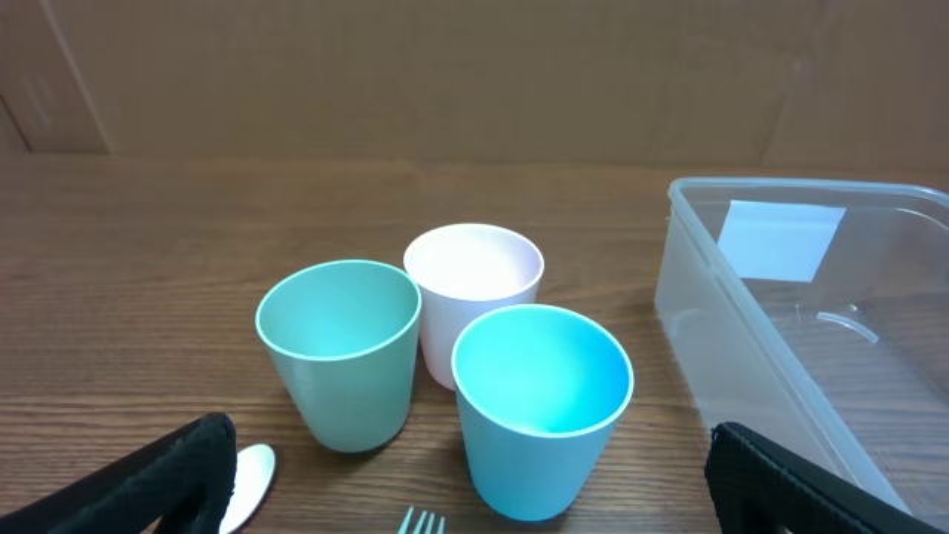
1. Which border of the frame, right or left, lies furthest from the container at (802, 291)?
left
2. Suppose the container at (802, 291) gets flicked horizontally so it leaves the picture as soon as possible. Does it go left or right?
right
